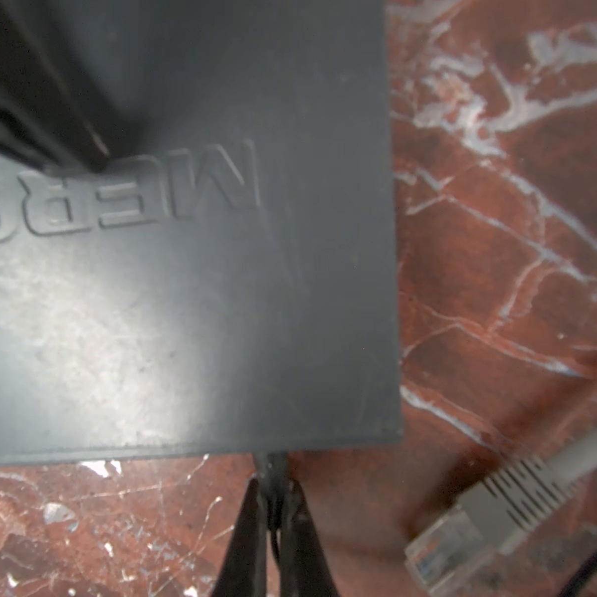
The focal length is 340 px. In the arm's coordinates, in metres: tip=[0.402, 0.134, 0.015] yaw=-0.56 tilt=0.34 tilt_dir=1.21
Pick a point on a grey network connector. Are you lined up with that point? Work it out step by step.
Grey network connector: at (475, 522)
Where the gripper would land: (267, 479)
Gap right in the picture ≈ 0.055 m
Gap up in the picture ≈ -0.001 m
Picture right, in the arm's axes = (cos(yaw), sin(yaw)) = (cos(-0.56), sin(-0.56)) = (0.847, -0.531)
Picture up, in the arm's axes = (-sin(yaw), cos(yaw)) = (0.531, 0.847)
Move = gap right × picture right + gap up × picture up = 0.055 × (0.847, -0.531) + (-0.001) × (0.531, 0.847) = (0.046, -0.030) m
New position = tip + move = (0.402, 0.134) + (0.046, -0.030) = (0.448, 0.104) m
Length of the move = √(0.046² + (-0.030)²) = 0.055 m
Lined up (within 0.02 m)? 0.055 ≥ 0.02, so no
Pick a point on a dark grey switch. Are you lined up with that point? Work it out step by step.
Dark grey switch: at (113, 310)
Where the gripper would land: (267, 479)
Gap right in the picture ≈ -0.030 m
Gap up in the picture ≈ 0.052 m
Picture right, in the arm's axes = (cos(yaw), sin(yaw)) = (cos(-0.56), sin(-0.56)) = (0.847, -0.531)
Picture up, in the arm's axes = (-sin(yaw), cos(yaw)) = (0.531, 0.847)
Move = gap right × picture right + gap up × picture up = -0.030 × (0.847, -0.531) + 0.052 × (0.531, 0.847) = (0.002, 0.060) m
New position = tip + move = (0.402, 0.134) + (0.002, 0.060) = (0.404, 0.194) m
Length of the move = √(0.002² + 0.060²) = 0.060 m
Lined up (within 0.02 m)? 0.060 ≥ 0.02, so no
